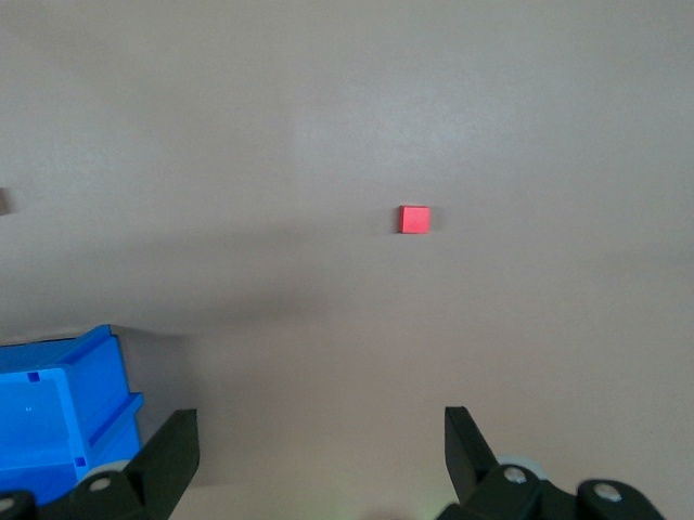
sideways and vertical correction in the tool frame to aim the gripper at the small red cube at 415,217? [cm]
right 10.5 cm; up 7.2 cm
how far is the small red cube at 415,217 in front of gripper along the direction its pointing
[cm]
41.9 cm
